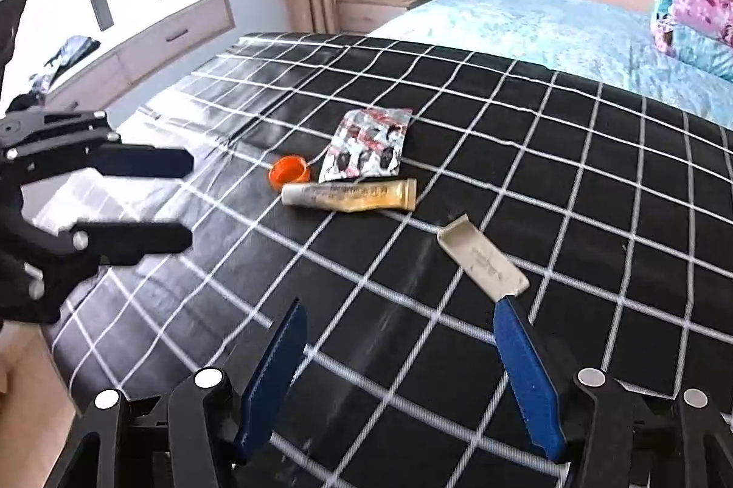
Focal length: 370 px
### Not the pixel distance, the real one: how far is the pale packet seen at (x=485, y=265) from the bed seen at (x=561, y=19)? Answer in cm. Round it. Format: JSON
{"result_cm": 135}

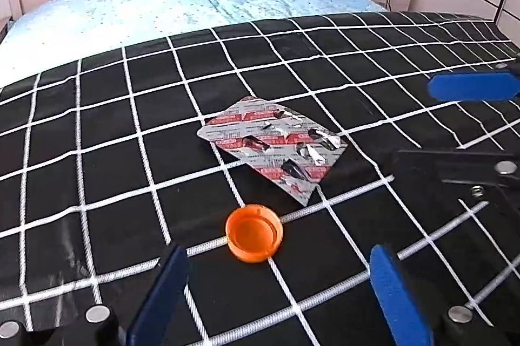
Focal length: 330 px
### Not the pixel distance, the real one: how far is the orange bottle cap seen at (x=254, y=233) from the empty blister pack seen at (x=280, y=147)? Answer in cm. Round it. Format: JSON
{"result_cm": 6}

